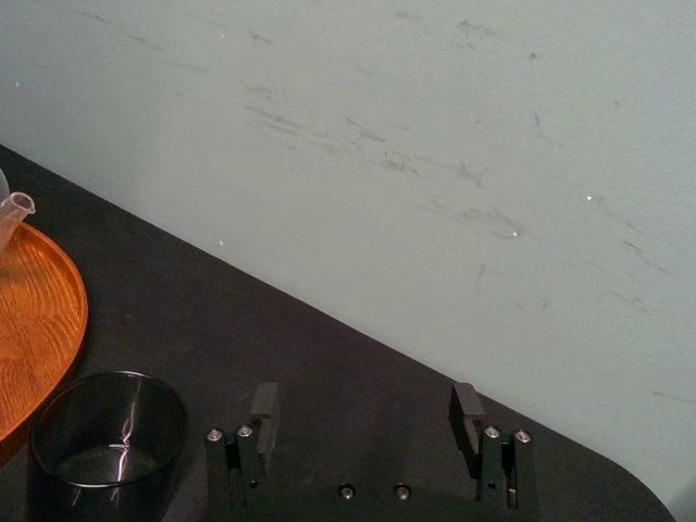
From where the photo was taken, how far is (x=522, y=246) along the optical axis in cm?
38.0

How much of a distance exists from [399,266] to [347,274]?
0.181 ft

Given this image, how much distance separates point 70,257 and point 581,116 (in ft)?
1.470

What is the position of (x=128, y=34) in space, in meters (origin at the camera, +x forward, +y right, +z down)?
(0.420, -0.220, -0.231)

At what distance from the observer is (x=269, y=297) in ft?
1.436

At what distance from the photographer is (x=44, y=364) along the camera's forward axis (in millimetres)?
273

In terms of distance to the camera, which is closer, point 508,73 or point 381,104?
point 508,73

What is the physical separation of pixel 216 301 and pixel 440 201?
22.7 cm

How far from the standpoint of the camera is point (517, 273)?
1.278 ft

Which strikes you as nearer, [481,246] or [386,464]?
[386,464]

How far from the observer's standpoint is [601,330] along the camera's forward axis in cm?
38.4

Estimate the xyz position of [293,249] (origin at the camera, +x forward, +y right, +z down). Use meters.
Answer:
(0.449, -0.060, -0.019)

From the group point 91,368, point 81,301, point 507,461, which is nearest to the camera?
point 507,461

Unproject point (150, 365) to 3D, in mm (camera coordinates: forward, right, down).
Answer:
(308, -145, 71)

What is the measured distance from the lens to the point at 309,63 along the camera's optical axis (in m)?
0.380

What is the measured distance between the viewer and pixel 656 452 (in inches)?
16.09

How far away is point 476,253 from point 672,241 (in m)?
0.153

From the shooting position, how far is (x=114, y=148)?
47.2cm

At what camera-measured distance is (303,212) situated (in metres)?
0.431

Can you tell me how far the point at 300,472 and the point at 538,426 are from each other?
0.254 meters

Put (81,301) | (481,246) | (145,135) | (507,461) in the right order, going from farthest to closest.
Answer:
1. (145,135)
2. (481,246)
3. (81,301)
4. (507,461)

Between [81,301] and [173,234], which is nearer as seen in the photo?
[81,301]

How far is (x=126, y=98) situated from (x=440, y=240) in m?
0.357
